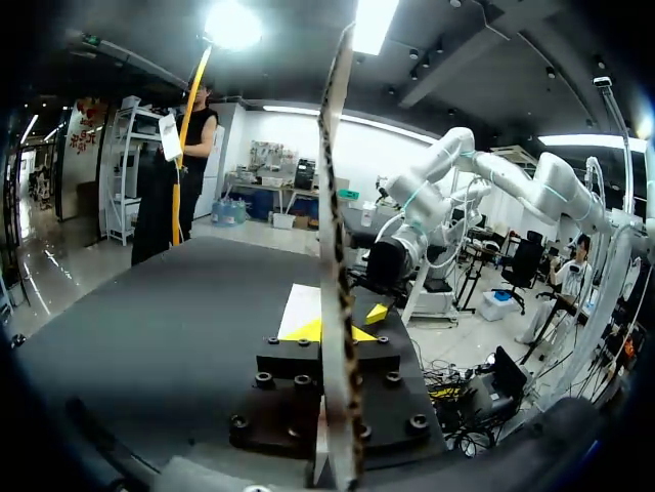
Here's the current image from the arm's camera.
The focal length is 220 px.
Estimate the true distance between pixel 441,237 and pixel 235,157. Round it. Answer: 15 ft
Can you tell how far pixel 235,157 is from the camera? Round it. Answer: The depth is 15 ft.
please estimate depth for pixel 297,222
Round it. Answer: Depth: 14 ft.
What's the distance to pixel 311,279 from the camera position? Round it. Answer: Close to 2 ft.
